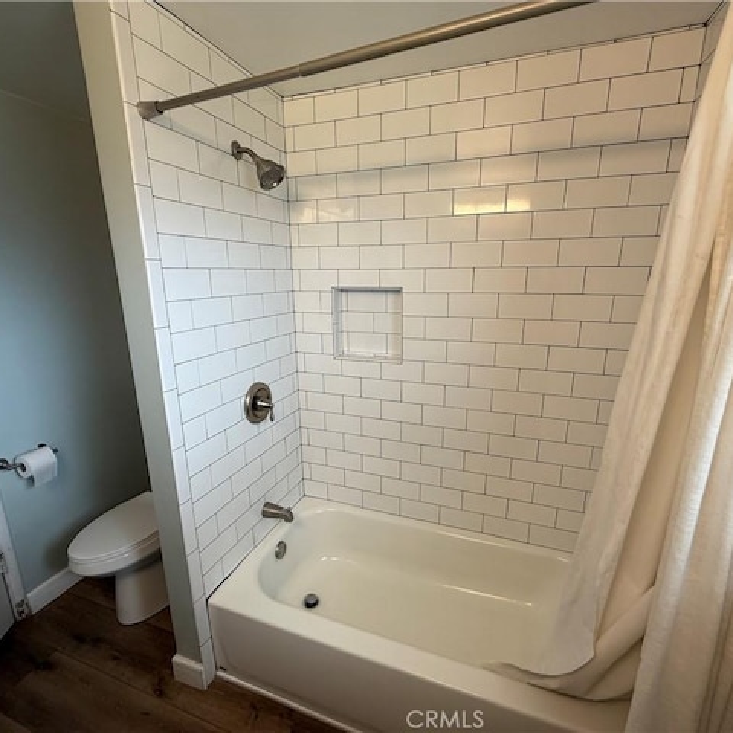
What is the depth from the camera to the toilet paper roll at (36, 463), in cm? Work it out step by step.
Opposite edges: (14, 463), (58, 463)
Actual span across the line of sight ≈ 18.7 cm
Span in pixels = 58 − 14 = 44 px
Focal length ≈ 380 px
Depth = focal length × actual span / span in pixels = 380 × 18.7 / 44 = 161.5 cm
